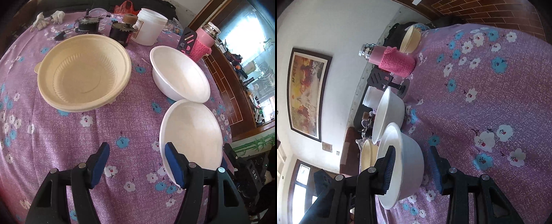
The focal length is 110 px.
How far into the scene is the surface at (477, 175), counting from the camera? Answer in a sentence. The camera is 9.5 centimetres from the surface at (477, 175).
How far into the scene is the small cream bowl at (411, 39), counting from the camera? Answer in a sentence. The camera is 36.4 centimetres from the small cream bowl at (411, 39).
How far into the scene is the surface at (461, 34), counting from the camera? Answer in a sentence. The camera is 16.8 centimetres from the surface at (461, 34).
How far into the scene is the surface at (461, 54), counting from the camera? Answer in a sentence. The camera is 16.8 centimetres from the surface at (461, 54).
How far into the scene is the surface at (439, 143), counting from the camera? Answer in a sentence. The camera is 16.7 centimetres from the surface at (439, 143).
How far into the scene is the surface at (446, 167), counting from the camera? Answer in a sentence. The camera is 8.0 centimetres from the surface at (446, 167).
